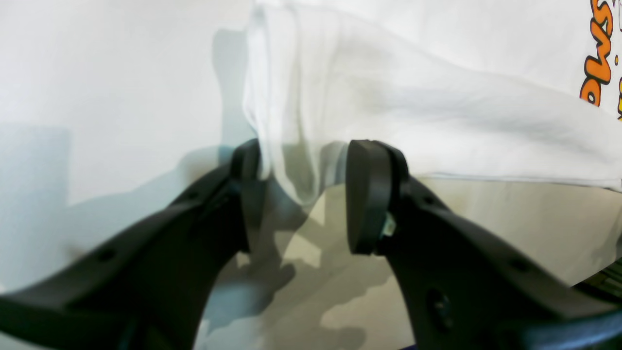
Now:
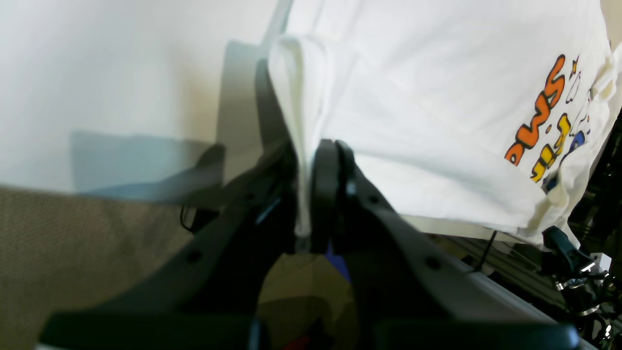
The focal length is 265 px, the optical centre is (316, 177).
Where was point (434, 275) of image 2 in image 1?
on the gripper
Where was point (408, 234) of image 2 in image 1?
on the gripper
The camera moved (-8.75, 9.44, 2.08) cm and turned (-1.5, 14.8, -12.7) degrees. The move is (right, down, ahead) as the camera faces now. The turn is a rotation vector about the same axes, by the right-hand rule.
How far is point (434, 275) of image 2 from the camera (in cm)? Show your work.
Match in image 1: it moves with the camera, so can't triangulate
Estimated depth ≈ 6.0 cm
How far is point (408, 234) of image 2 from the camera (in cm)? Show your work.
Match in image 1: it moves with the camera, so can't triangulate
Estimated depth ≈ 7.2 cm
